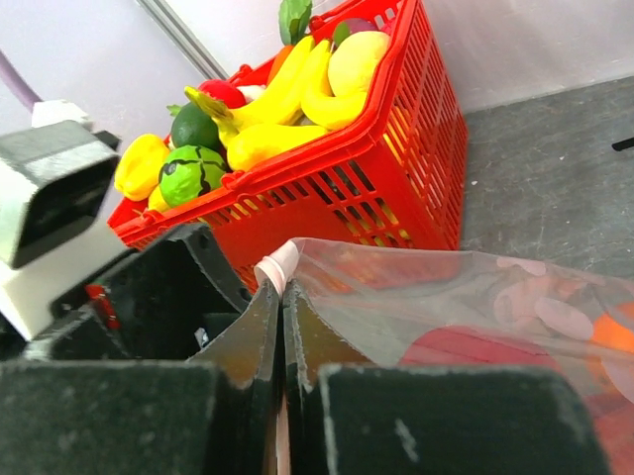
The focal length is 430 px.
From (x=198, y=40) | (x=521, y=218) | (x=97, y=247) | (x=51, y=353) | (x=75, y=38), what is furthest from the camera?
(x=198, y=40)

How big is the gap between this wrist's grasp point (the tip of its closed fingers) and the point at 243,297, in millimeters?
59

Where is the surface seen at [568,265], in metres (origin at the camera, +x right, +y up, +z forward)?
(0.235, -0.027, 0.418)

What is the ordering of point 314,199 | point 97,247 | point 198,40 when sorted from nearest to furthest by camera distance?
point 97,247, point 314,199, point 198,40

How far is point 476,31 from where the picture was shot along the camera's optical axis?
0.584 metres

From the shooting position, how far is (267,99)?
53.4 centimetres

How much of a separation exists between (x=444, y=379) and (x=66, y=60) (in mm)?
860

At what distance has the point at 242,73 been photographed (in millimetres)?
659

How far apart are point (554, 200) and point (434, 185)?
13.6cm

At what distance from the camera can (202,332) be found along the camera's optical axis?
201 mm

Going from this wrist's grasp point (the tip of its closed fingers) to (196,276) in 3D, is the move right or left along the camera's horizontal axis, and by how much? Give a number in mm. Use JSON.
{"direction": "left", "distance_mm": 42}

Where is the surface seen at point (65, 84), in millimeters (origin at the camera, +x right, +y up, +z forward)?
(-431, 263, 701)

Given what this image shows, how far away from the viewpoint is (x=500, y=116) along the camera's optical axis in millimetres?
615

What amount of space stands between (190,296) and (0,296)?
7.6 centimetres

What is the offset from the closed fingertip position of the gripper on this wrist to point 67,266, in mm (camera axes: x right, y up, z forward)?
(-85, 6, 11)

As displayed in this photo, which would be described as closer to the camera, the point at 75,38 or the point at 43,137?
the point at 43,137

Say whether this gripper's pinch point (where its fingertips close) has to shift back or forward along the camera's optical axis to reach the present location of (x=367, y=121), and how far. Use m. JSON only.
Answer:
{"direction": "forward", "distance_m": 0.170}

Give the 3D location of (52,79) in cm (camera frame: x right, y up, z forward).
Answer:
(-44.6, 26.7, 68.7)

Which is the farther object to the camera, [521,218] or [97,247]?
[521,218]

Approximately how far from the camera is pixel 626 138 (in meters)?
0.473

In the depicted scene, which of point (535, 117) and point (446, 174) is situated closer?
point (446, 174)

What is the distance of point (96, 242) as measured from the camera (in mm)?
173

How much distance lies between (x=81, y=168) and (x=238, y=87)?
0.544 meters

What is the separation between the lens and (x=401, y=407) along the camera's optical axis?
3.3 cm

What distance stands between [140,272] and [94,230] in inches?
1.07

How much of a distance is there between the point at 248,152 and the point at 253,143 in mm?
11

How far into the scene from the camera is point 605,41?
0.531 m
